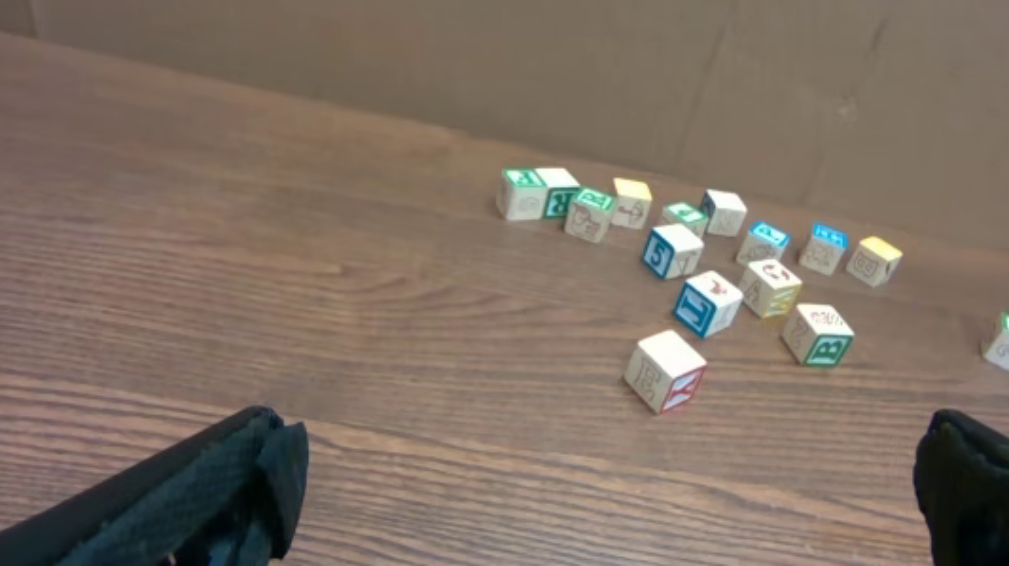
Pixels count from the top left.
### How broad is the small cube @ (665, 373)? I need it in millimeters.
42 mm

### Would a ruler show the wooden cube @ (710, 298) as wider than 80 mm? Answer yes or no.
no

### Report the depth value at the teal-faced cube @ (593, 205). I need it in millimeters.
479 mm

### Estimate depth: the wooden cube @ (710, 298). I need it in millimeters.
408 mm

### distance from the teal-faced cube @ (593, 205) to the wooden cube @ (710, 298)? I need it in millimeters.
123 mm

